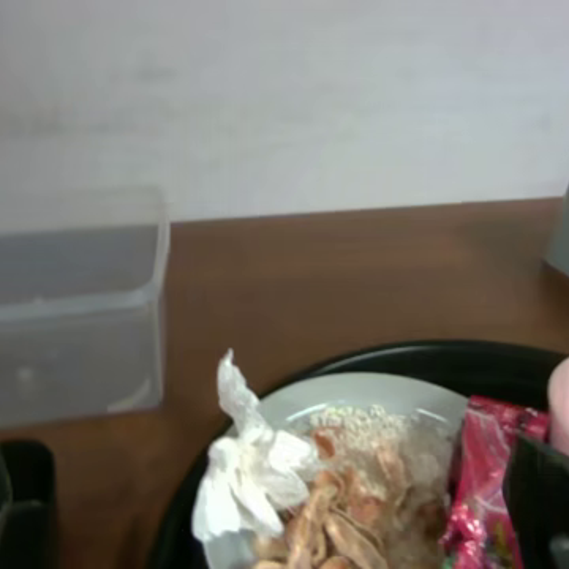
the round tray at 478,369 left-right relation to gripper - Right
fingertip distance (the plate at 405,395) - 25.4 centimetres
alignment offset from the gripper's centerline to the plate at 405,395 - 9.3 centimetres right, 13.6 centimetres down
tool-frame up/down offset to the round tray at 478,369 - 14.1 centimetres down
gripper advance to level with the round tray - 23.0 centimetres
